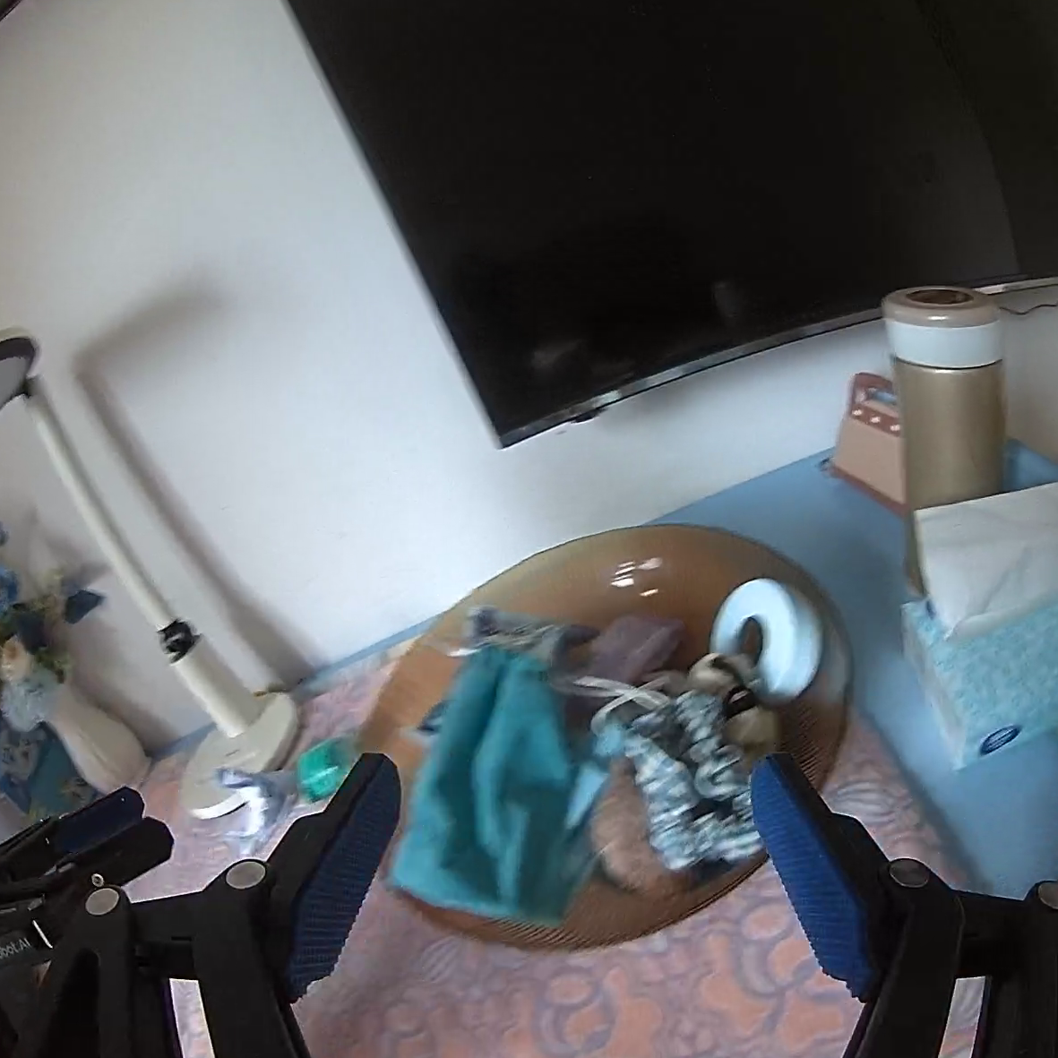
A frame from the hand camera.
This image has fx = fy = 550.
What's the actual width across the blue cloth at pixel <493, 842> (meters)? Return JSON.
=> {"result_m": 0.076}
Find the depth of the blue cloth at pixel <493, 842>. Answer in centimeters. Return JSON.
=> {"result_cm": 21.7}
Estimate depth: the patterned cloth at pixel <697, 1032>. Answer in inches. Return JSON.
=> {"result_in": 7.3}
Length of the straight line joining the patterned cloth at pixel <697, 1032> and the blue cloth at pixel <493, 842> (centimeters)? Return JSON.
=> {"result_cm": 12.8}
